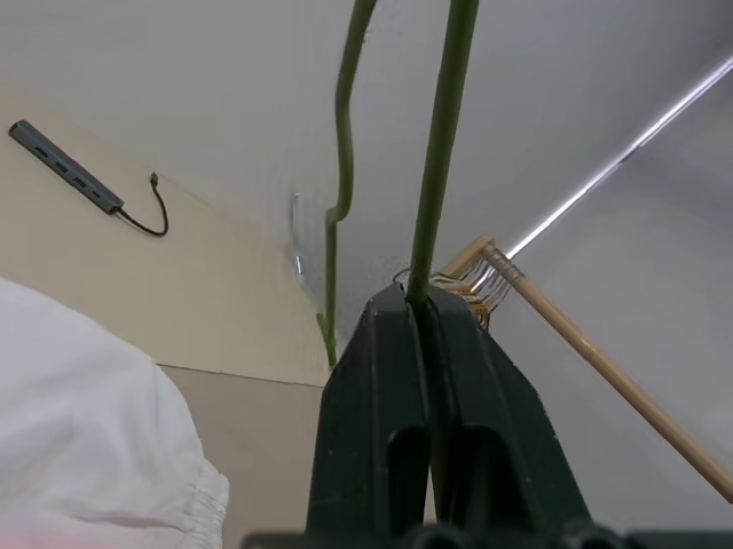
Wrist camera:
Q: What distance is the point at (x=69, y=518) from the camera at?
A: 21.0 cm
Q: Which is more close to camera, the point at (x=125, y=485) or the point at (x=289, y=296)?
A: The point at (x=125, y=485)
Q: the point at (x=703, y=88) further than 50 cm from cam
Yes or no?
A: Yes
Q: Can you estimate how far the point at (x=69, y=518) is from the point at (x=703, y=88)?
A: 153.5 cm
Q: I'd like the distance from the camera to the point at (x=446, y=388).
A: 6.5 cm
